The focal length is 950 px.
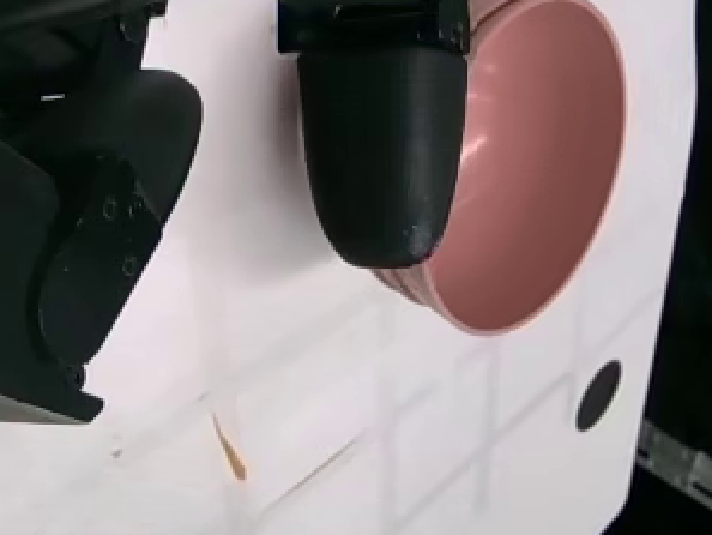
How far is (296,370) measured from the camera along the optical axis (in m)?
0.420

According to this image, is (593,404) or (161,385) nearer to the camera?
(161,385)

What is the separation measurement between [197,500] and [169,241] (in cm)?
13.1

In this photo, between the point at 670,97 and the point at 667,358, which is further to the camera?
the point at 667,358

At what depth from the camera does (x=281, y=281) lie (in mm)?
386

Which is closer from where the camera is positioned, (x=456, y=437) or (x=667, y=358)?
(x=456, y=437)

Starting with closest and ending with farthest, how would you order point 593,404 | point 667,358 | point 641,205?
point 641,205 < point 593,404 < point 667,358

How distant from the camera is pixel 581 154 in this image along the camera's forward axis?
15.35 inches

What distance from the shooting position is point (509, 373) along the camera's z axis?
0.587 meters

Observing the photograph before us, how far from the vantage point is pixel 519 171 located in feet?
1.296

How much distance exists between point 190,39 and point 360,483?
284mm

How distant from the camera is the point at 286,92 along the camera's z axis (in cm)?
34.1

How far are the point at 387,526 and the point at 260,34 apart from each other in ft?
1.075

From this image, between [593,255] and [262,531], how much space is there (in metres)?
0.281

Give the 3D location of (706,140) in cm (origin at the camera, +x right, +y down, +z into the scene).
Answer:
(36.1, -13.2, 97.8)

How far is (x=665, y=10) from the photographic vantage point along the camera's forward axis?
1.789ft

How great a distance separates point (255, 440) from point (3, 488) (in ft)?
0.402

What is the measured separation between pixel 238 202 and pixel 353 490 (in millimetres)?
214

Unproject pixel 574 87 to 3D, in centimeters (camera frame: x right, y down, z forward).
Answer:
(8.7, -7.2, 37.7)

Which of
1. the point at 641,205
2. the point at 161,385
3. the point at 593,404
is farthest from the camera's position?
the point at 593,404

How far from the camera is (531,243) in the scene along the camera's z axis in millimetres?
395

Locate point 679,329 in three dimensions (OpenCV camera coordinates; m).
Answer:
(0.377, 0.071, 1.128)

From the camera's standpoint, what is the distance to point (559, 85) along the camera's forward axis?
0.377 m
